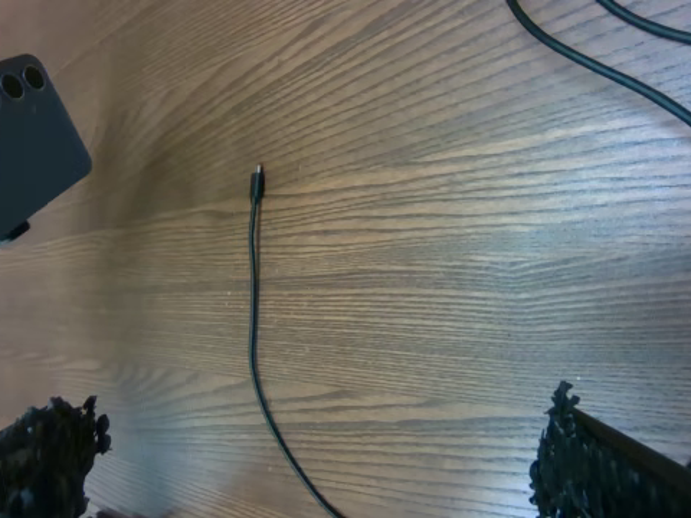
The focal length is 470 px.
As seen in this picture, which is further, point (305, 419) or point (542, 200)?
point (305, 419)

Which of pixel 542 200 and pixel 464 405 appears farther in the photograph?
pixel 464 405

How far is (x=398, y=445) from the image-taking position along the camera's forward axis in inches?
13.50

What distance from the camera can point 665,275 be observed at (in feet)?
0.814

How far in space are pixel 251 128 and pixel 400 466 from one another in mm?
295

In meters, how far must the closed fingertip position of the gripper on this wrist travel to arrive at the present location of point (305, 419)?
0.313

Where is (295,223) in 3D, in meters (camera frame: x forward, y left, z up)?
(0.379, 0.041, 0.029)

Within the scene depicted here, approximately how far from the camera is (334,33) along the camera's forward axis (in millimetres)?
343

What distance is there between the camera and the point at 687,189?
24.0 cm

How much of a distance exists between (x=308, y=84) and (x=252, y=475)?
35.0cm

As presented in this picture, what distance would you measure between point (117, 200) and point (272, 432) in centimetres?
31.4

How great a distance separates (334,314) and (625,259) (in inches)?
7.73

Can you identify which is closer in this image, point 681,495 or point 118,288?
point 681,495

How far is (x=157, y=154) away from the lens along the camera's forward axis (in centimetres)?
47.2

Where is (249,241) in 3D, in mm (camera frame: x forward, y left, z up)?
(404, 84, 16)

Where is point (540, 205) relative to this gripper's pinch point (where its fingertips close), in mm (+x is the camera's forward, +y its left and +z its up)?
(183, -119, 66)

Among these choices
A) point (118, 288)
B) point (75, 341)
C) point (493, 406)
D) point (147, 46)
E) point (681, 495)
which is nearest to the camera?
point (681, 495)

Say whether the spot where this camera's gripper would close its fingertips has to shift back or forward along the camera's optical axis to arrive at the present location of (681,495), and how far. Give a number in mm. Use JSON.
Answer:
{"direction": "back", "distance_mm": 32}

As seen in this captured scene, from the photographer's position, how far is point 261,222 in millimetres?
398

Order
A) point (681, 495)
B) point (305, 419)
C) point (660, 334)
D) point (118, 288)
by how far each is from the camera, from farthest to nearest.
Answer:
point (118, 288), point (305, 419), point (660, 334), point (681, 495)

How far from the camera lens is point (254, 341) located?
0.414 m

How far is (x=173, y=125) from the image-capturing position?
453 mm

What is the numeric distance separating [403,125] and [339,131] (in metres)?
0.053

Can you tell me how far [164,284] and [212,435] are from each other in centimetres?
16.2

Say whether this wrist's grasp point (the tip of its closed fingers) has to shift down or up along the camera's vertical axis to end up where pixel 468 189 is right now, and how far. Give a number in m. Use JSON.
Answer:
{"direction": "up", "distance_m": 0.078}

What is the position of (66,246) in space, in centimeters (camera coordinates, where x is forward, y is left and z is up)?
(59.3, 36.7, 1.6)

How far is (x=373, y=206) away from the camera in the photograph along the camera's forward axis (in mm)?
338
